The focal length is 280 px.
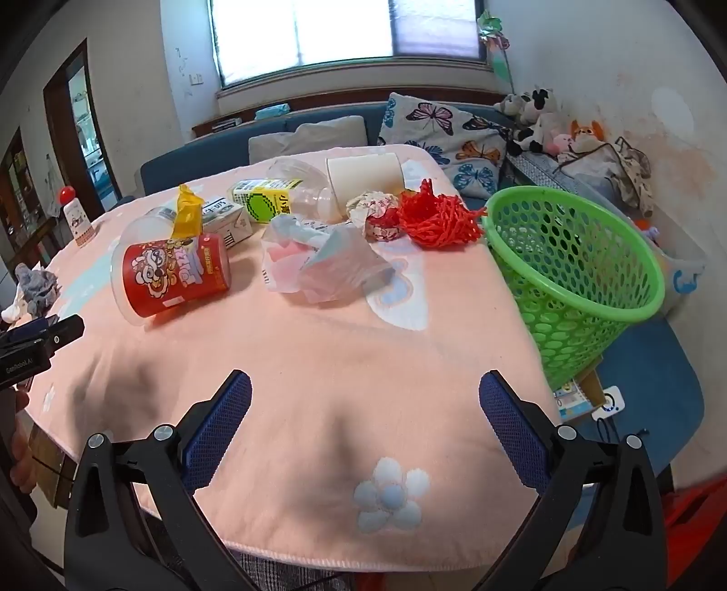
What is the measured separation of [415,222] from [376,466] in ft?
0.707

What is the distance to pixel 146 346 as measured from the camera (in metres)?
0.209

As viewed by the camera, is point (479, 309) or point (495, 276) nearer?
point (479, 309)

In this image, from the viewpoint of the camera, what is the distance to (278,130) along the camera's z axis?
1187 mm

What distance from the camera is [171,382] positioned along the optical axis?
0.180m

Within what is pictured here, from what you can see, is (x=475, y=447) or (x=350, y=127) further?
(x=350, y=127)

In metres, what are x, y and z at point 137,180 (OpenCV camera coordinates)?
(-1.512, -0.744, 1.276)

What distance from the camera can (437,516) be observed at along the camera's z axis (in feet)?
0.365

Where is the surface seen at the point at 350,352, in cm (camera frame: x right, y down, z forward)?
(-1.1, 4.2, 19.6)

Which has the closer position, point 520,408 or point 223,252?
point 520,408

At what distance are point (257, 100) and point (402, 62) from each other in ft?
3.573

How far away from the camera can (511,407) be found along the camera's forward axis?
0.263 ft

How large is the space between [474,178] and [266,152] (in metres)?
0.953

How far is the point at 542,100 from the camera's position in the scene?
82.5 cm

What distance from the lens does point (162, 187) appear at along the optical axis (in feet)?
4.255

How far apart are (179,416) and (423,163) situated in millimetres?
534

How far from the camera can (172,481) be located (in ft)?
0.143

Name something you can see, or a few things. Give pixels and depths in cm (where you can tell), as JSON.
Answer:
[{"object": "red cup", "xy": [177, 273], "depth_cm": 21.0}, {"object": "green basket", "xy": [577, 268], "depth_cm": 38.0}, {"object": "paper ball", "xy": [373, 209], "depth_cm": 27.0}, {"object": "blue chair", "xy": [654, 400]}]
